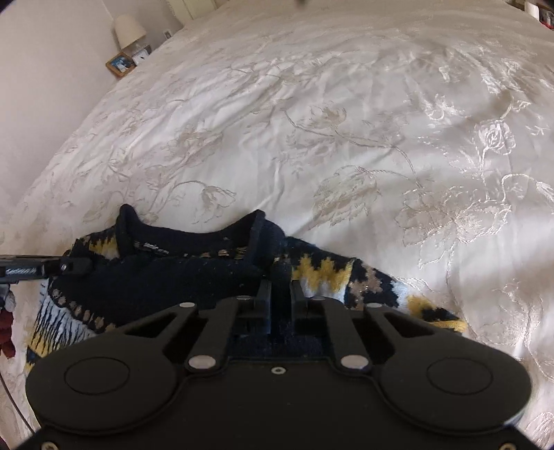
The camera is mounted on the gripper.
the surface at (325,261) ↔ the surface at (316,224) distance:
3.5 centimeters.
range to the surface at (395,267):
15.1 centimeters.
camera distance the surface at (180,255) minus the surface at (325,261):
4.8 centimeters.
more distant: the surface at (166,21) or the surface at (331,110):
The surface at (166,21).
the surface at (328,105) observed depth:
26.3 centimeters.
